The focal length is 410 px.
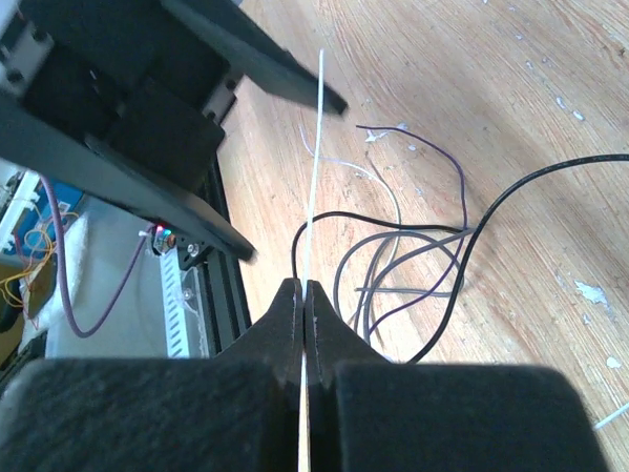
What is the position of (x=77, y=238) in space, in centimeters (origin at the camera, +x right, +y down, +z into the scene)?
(-42.6, 0.4, 73.6)

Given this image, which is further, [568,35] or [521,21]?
[521,21]

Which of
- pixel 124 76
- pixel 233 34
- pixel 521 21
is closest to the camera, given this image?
pixel 233 34

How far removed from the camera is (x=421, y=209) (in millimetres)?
297

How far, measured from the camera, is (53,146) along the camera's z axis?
0.532 feet

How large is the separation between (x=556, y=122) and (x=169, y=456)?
28.6 cm

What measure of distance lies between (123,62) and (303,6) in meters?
0.369

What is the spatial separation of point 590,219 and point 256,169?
32.2 cm

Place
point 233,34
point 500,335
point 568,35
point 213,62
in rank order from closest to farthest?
point 233,34 → point 213,62 → point 500,335 → point 568,35

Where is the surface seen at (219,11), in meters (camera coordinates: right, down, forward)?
(-0.037, -0.088, 0.161)

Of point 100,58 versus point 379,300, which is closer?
point 100,58

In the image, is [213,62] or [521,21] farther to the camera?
[521,21]

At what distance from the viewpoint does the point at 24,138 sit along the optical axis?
16.0cm

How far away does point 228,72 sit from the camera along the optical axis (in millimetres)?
216

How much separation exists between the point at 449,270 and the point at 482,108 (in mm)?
117

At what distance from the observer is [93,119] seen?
192mm

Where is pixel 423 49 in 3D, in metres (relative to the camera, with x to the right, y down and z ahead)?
(0.090, -0.154, 0.340)

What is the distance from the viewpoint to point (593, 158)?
230mm

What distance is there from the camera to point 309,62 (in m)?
0.446

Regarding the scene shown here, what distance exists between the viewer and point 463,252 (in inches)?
10.50

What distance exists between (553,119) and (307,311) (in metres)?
0.226

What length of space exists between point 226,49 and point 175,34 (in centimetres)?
3.7

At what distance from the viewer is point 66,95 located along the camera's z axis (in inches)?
7.21
